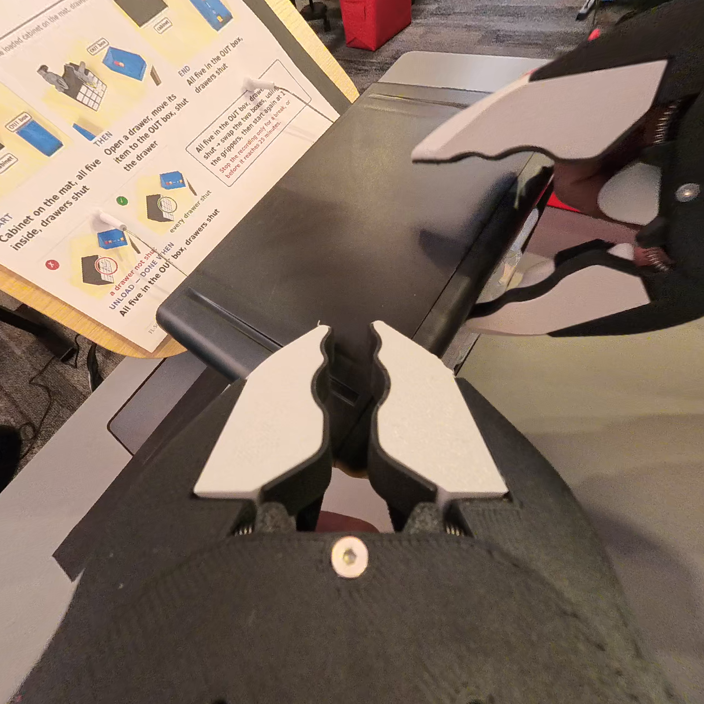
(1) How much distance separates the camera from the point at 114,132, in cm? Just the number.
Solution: 21.2
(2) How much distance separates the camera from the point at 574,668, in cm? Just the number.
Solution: 3.8
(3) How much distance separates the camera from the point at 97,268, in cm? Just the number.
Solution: 20.8
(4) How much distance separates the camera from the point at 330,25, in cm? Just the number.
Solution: 238.9
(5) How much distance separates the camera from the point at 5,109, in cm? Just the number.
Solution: 18.6
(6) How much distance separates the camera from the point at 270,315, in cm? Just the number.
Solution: 16.2
